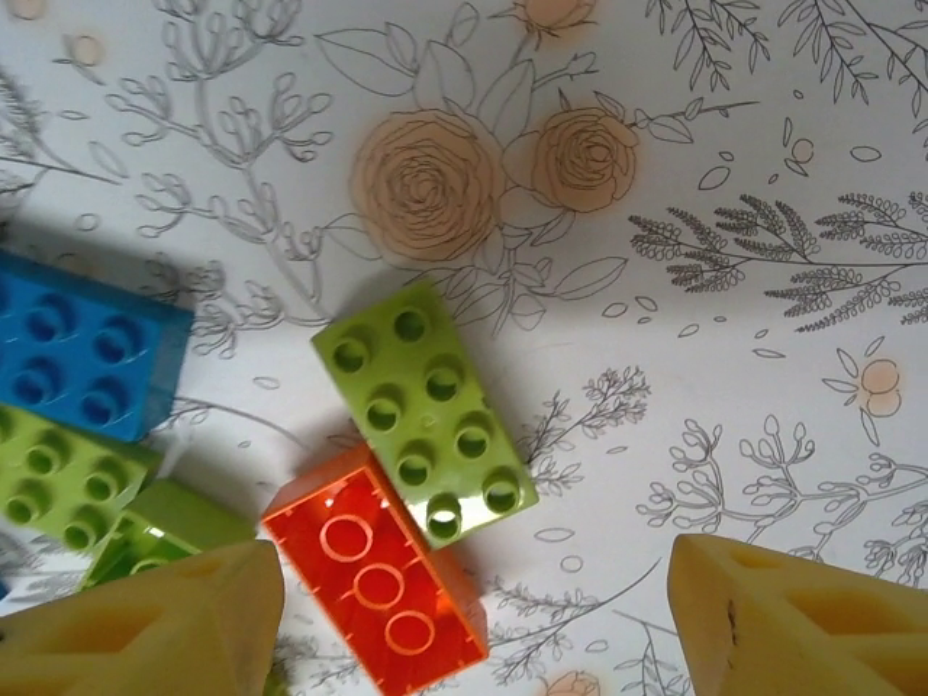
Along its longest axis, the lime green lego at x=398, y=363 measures 6.1 cm.
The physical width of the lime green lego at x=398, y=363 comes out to 3.1 cm.
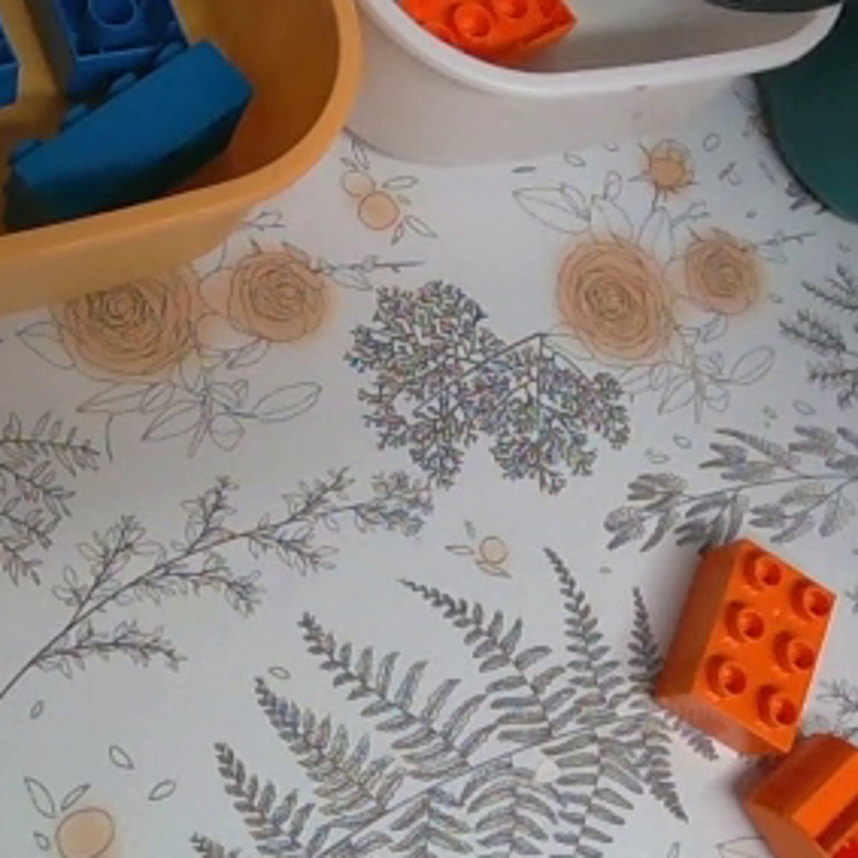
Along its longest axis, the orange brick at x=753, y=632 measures 5.0 cm.
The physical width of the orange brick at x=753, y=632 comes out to 3.6 cm.
